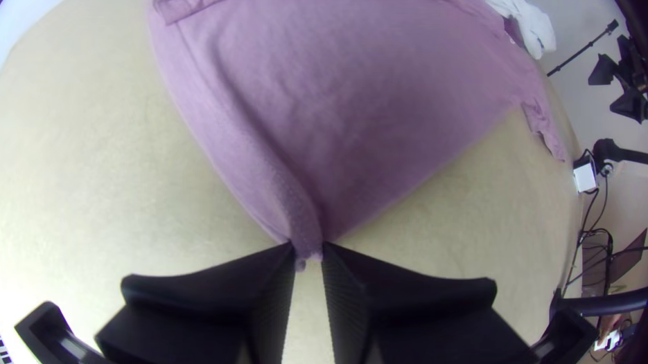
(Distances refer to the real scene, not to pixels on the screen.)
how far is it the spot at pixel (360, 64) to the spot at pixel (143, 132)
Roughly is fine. 0.15m
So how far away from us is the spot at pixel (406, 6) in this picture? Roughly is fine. 0.22m
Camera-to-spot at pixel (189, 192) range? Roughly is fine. 0.11m
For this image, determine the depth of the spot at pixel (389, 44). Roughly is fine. 0.18m
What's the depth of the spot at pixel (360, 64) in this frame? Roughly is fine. 0.16m
